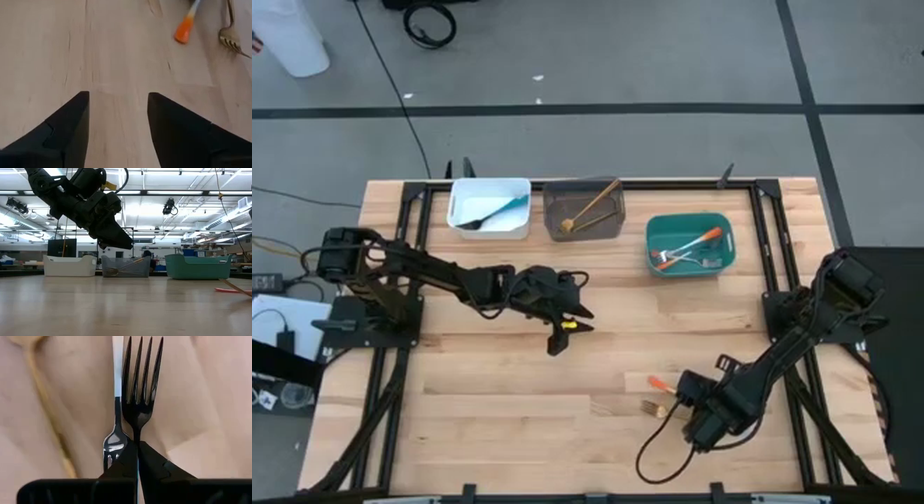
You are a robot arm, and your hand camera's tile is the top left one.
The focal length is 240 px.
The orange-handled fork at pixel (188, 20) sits 21.3 centimeters from the gripper's fingertips.
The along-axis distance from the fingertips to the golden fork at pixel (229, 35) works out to 19.0 centimeters.
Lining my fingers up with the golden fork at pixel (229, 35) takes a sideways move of 14.6 centimeters to the right.
